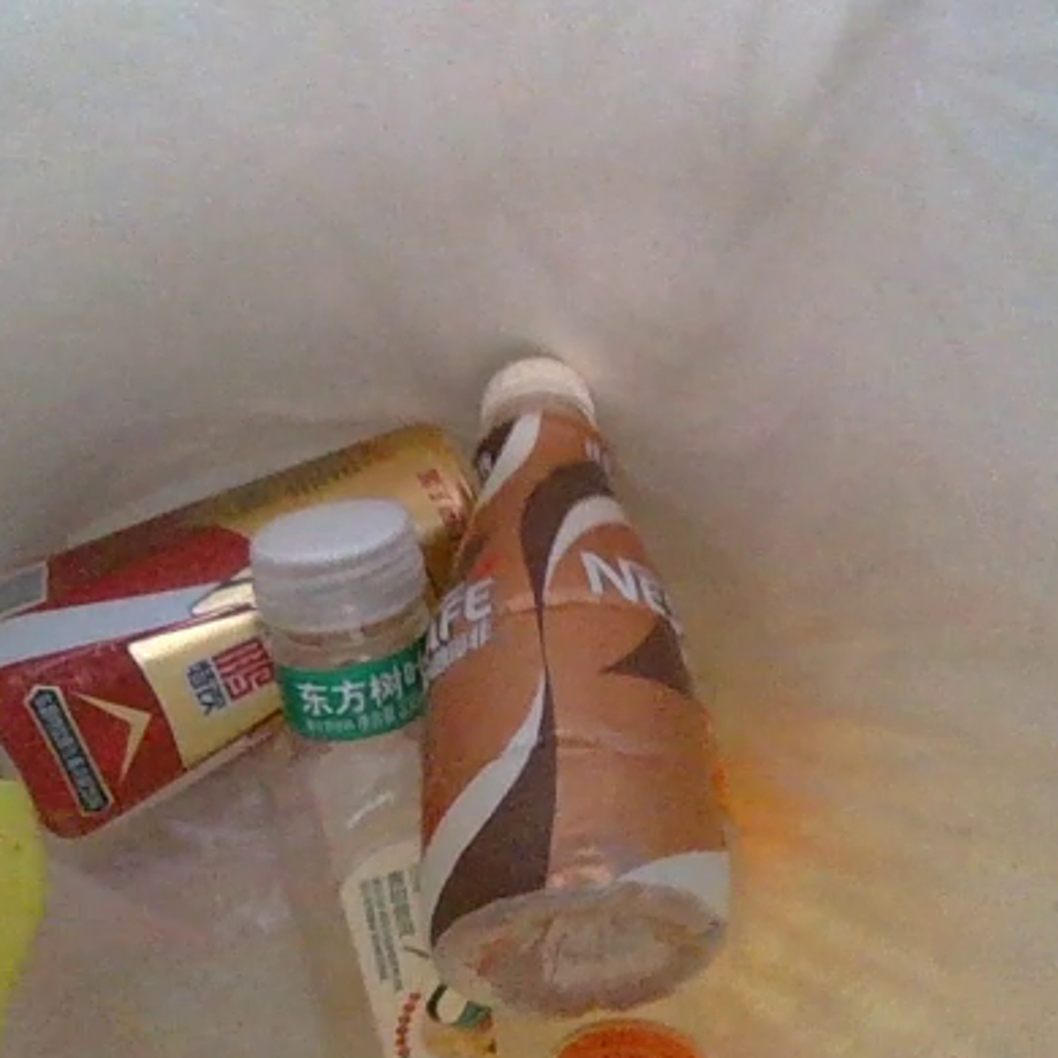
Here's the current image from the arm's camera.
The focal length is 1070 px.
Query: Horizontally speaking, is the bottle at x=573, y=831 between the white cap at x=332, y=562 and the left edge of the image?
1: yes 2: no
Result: 2
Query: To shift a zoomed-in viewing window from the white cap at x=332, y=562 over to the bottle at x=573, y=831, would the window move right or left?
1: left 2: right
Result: 2
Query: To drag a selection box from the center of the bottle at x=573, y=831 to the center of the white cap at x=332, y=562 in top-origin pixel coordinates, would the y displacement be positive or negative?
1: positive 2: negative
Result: 2
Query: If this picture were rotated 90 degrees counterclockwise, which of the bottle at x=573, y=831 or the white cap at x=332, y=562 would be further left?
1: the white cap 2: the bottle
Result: 1
